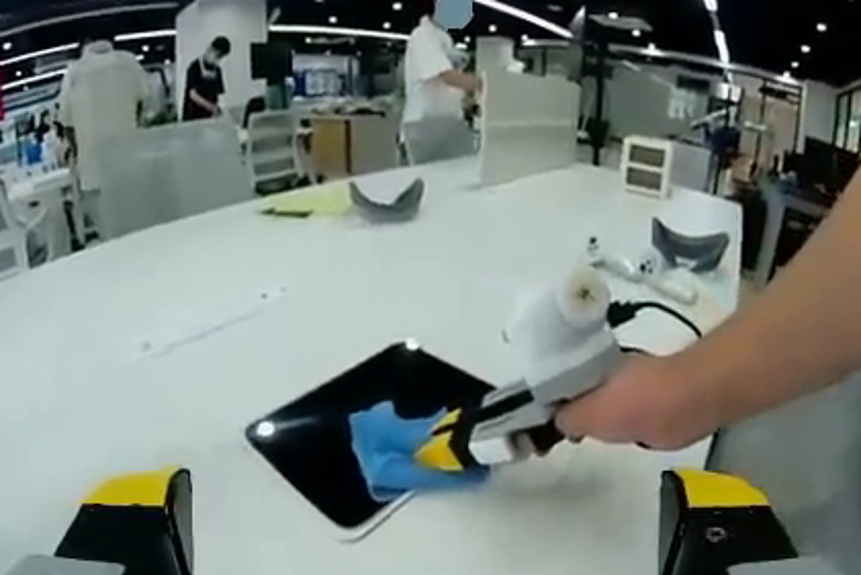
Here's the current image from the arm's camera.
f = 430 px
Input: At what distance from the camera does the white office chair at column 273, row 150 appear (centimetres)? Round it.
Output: 297 centimetres
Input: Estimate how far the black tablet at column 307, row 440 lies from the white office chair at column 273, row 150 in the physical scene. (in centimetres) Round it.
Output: 299 centimetres
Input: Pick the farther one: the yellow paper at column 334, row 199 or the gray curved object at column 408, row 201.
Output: the yellow paper
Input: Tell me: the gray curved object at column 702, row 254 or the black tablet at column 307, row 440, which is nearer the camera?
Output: the black tablet
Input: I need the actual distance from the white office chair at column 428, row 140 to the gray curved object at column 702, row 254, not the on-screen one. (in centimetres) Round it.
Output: 127 centimetres
